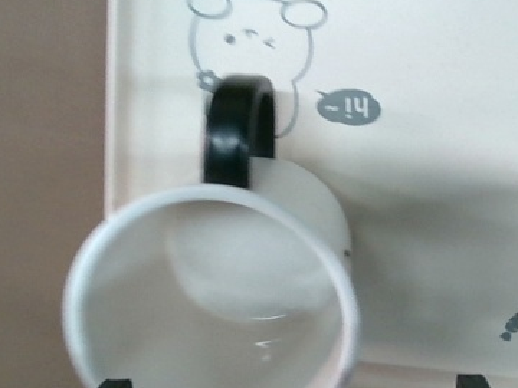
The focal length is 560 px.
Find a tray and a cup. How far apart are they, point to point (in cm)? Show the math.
Tray: pixel (469, 72), depth: about 24.0 cm
Cup: pixel (210, 296), depth: about 25.5 cm
Difference across the image: about 15.2 cm
Depth difference = 25.5 - 24.0 = 1.5 cm
Distance = sqrt(difference across the image^2 + depth difference^2) = sqrt(15.2^2 + 1.5^2) = 15.3 cm
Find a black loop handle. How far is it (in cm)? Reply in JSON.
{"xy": [239, 115], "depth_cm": 17.8}
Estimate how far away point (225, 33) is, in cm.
24.0
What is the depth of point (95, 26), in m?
0.243
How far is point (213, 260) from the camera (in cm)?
25.7
